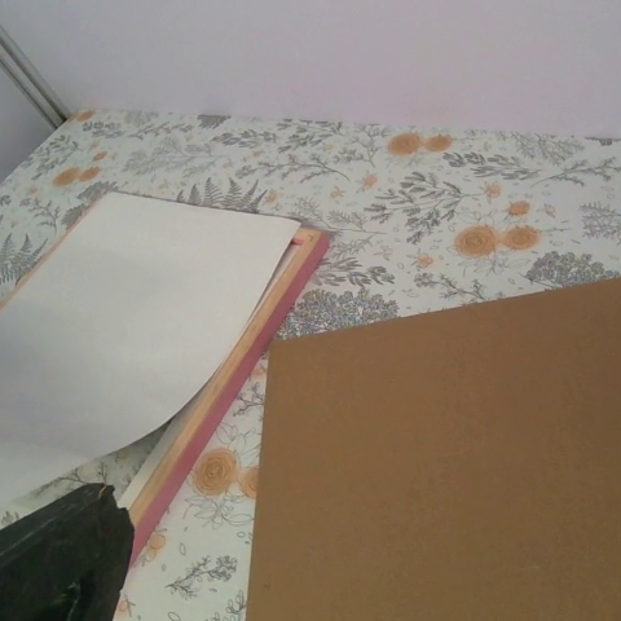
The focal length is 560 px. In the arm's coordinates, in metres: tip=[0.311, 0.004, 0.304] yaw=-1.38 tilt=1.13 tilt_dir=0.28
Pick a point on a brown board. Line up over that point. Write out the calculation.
Brown board: at (476, 426)
Where the gripper would land: below the picture
Gap right in the picture ≈ 0.005 m
Gap up in the picture ≈ 0.161 m
Picture right, in the arm's axes = (cos(yaw), sin(yaw)) = (cos(-1.38), sin(-1.38)) = (0.190, -0.982)
Picture up, in the arm's axes = (-sin(yaw), cos(yaw)) = (0.982, 0.190)
Move = gap right · picture right + gap up · picture up = 0.005 · (0.190, -0.982) + 0.161 · (0.982, 0.190) = (0.159, 0.026) m
New position = tip + move = (0.311, 0.004) + (0.159, 0.026) = (0.470, 0.030) m
Length of the move = √(0.159² + 0.026²) = 0.161 m
Lined up before the move (within 0.02 m)? 0.161 ≥ 0.02, so no
